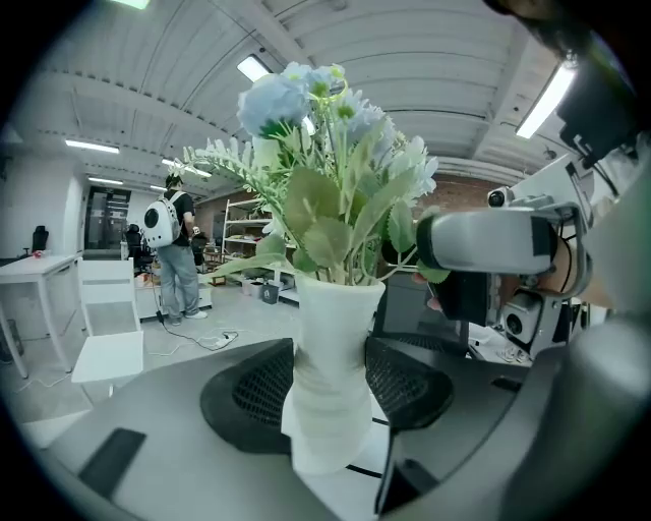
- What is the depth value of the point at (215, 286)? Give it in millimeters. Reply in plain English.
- The point at (215, 286) lies at roughly 2782 mm from the camera.
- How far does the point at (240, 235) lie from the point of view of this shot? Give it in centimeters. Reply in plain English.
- The camera is separated from the point at (240, 235) by 343.6 cm.
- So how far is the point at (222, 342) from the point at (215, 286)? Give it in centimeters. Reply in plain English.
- The real-world distance between the point at (222, 342) and the point at (215, 286) is approximately 206.6 cm.
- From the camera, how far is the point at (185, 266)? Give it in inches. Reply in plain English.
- The distance from the camera to the point at (185, 266) is 49.9 in.
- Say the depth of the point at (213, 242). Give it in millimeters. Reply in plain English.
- From the viewpoint of this photo, the point at (213, 242) is 4099 mm away.
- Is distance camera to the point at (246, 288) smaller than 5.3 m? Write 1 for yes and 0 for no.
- 1
